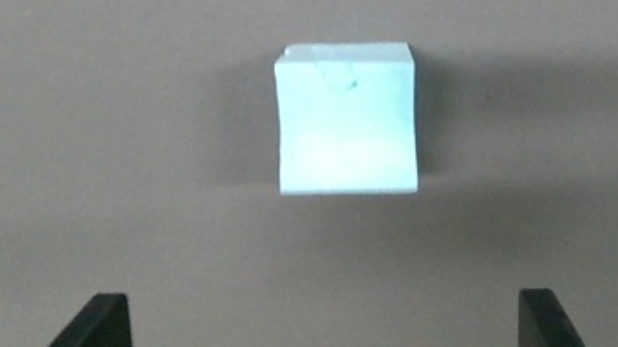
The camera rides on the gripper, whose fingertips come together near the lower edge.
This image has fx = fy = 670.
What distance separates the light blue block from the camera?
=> 287 millimetres.
